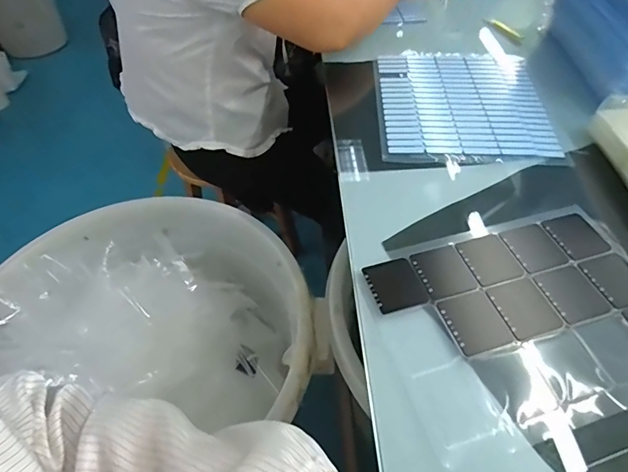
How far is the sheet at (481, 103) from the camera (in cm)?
62.0
